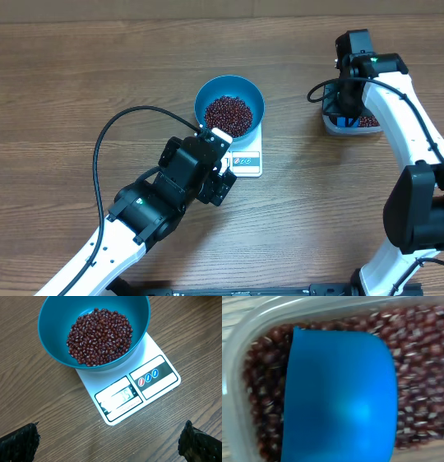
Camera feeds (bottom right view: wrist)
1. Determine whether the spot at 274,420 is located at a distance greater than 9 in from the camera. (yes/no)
No.
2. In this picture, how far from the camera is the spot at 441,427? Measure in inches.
Somewhere near 6.9 in.
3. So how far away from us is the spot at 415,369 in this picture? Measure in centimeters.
16.9 cm or so.
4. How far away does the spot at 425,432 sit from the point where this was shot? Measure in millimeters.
174 mm from the camera.
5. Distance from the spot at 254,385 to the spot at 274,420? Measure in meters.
roughly 0.024 m
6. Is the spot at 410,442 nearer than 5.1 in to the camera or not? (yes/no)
No.
